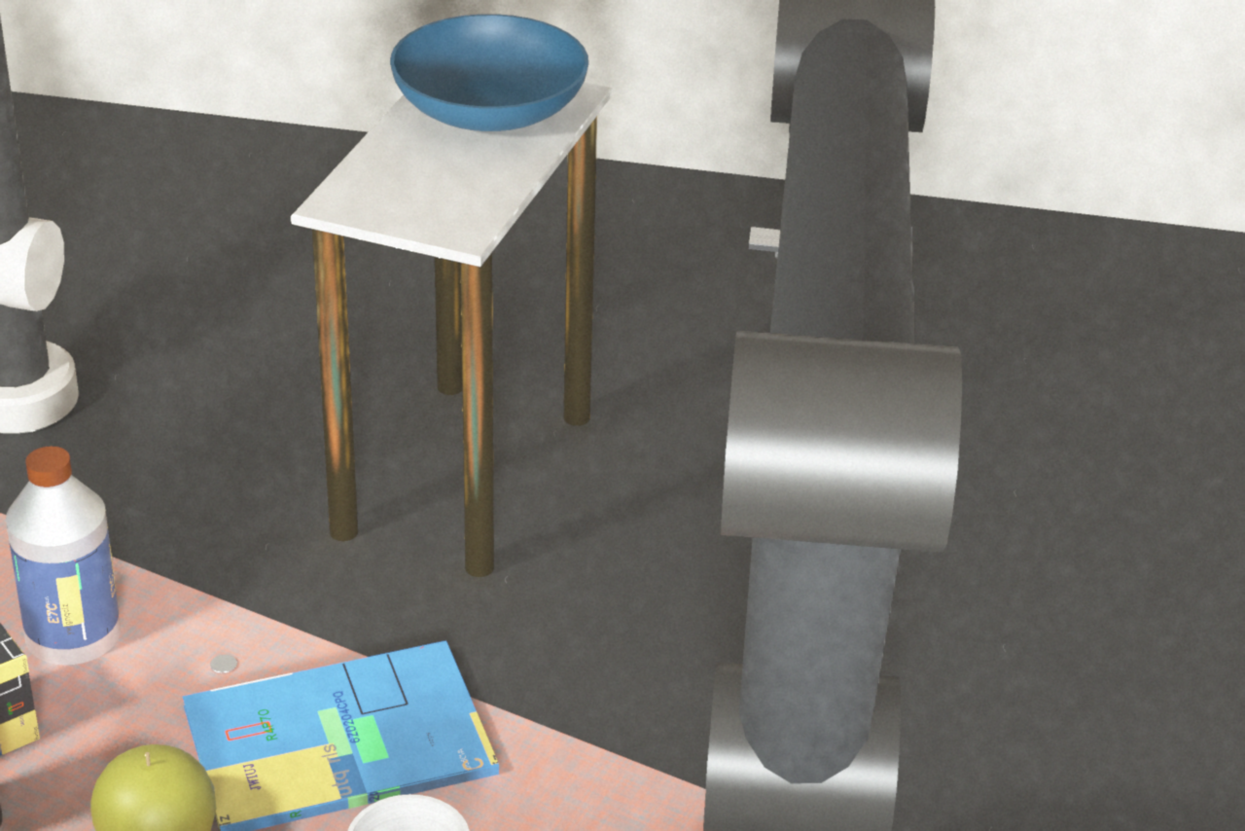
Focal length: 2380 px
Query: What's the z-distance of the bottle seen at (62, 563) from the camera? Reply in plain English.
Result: 1.67 metres, roughly.
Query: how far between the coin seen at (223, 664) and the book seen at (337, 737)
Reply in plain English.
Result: Just about 0.12 metres.
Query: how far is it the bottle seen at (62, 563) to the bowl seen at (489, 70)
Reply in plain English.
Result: Close to 0.49 metres.
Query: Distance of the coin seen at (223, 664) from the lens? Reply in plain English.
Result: It's about 1.73 metres away.
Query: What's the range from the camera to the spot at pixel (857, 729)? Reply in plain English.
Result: 1.37 metres, roughly.
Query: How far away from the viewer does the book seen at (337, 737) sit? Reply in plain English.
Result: The book seen at (337, 737) sits about 1.66 metres away.
